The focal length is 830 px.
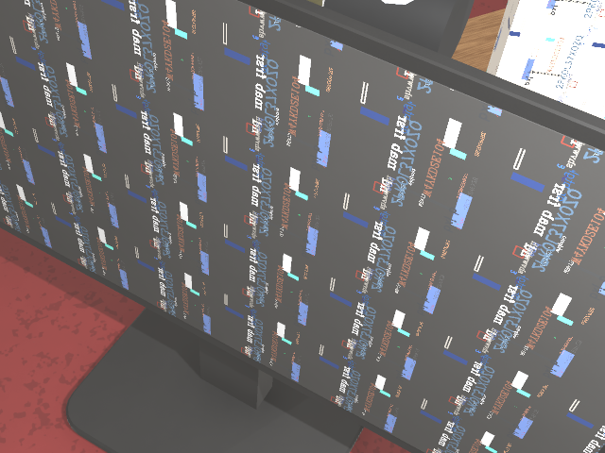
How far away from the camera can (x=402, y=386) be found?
1.731 ft

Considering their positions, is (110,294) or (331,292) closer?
(331,292)

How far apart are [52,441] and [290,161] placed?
36.9 cm

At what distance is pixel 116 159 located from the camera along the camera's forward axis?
52.0 cm

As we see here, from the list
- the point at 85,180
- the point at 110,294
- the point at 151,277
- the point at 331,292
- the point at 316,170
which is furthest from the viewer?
the point at 110,294

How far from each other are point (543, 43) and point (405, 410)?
0.423m

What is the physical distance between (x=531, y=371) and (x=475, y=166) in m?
0.139

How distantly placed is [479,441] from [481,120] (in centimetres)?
25.2

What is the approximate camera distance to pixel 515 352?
0.446 m

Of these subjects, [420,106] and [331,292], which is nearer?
[420,106]

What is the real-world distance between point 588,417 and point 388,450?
0.261 meters

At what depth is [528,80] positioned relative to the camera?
0.836m

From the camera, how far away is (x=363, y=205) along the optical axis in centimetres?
42.8

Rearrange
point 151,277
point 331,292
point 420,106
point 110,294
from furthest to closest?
1. point 110,294
2. point 151,277
3. point 331,292
4. point 420,106

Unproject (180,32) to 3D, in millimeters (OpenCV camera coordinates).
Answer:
(-60, -96, 411)

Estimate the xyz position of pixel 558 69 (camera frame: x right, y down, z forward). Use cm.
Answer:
(25.1, -15.5, 82.1)

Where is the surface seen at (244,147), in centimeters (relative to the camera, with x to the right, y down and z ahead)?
(-3.1, -4.2, 44.7)

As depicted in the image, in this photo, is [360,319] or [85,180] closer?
[360,319]

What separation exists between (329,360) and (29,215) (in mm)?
260

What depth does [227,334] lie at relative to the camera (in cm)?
60.2

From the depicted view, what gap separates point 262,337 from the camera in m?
0.578

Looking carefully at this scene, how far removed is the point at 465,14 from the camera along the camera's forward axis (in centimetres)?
81.2

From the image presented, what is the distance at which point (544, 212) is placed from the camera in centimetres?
36.9
